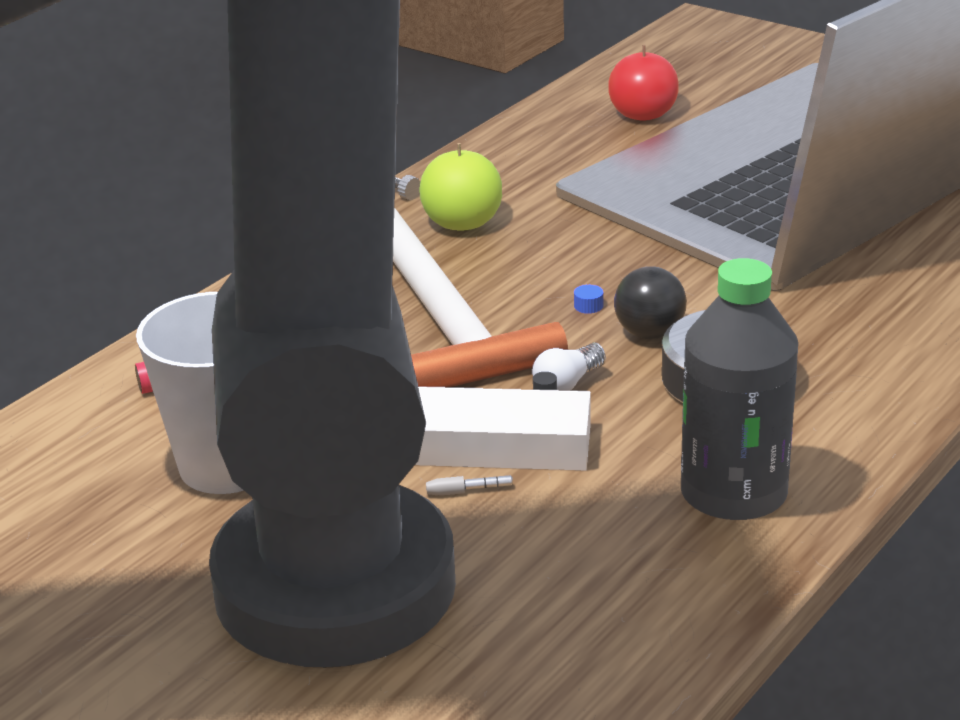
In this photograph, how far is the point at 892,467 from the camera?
110.3 cm

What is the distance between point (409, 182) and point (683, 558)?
0.496m

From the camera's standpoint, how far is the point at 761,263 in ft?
3.338

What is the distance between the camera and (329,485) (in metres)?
0.912

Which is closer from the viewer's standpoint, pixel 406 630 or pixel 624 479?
pixel 406 630

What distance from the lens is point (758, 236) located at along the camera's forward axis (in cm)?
133.4

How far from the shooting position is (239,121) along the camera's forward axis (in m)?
0.844

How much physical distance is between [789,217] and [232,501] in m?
0.438

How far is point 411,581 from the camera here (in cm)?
97.0

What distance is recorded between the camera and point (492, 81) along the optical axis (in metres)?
3.274

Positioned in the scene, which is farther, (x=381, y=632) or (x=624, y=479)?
(x=624, y=479)

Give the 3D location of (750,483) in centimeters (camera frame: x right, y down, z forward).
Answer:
(15.9, 7.3, 104.9)

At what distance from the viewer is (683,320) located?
119.2 cm

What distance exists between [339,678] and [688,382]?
26.4cm

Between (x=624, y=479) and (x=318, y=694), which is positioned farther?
(x=624, y=479)

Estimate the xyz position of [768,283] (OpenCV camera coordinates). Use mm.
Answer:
(162, -43, 1005)

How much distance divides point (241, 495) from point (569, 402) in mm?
213
